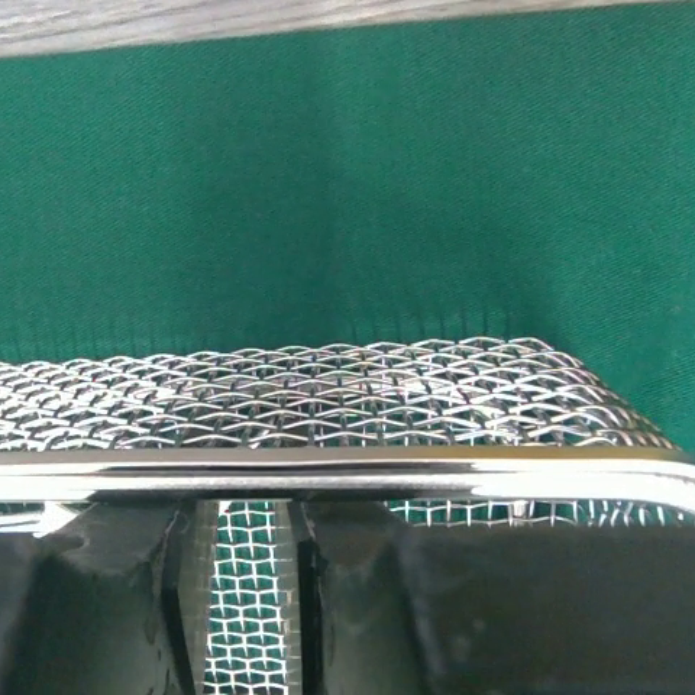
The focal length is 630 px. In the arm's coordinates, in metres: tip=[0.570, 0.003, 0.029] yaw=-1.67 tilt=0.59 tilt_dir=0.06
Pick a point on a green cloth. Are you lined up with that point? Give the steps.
Green cloth: at (581, 180)
Spot straight below the gripper: (246, 419)
Error right in the image ≈ 0.071 m
Error up in the image ≈ 0.057 m
Image right, in the arm's axes = (cos(yaw), sin(yaw)) = (cos(-1.67), sin(-1.67)) = (-0.099, -0.995)
Image up, in the arm's axes = (-sin(yaw), cos(yaw)) = (0.995, -0.099)
Move = error right * image right + error up * image up = 0.071 * (-0.099, -0.995) + 0.057 * (0.995, -0.099) = (0.050, -0.076) m
Goal = tip + move = (0.570, 0.003) + (0.050, -0.076) = (0.620, -0.073) m
Distance to move = sqrt(0.050^2 + (-0.076)^2) = 0.091 m
Lined up (within 0.02 m)? 0.091 >= 0.02, so no
